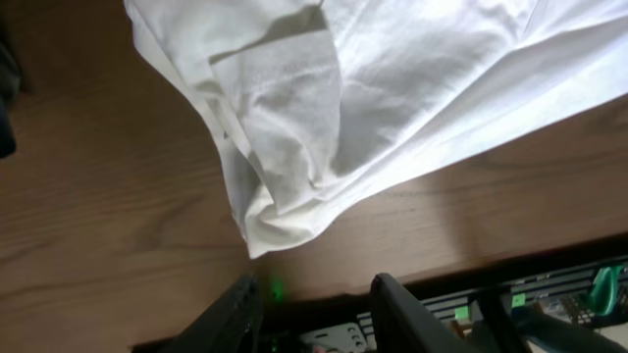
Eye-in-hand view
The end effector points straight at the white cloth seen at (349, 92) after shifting 21 mm right and 33 mm up.
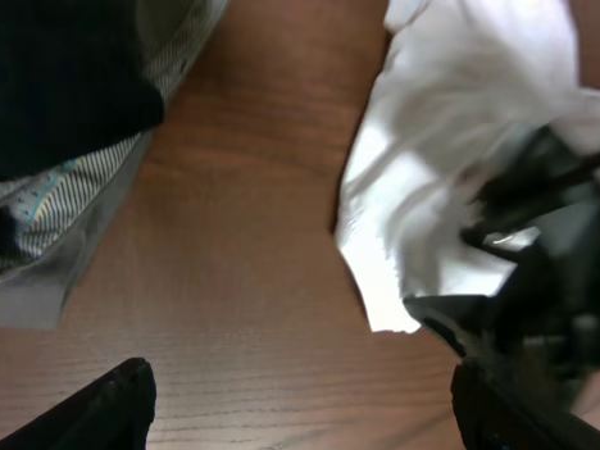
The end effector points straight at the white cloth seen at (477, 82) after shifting 140 mm right and 32 mm up.
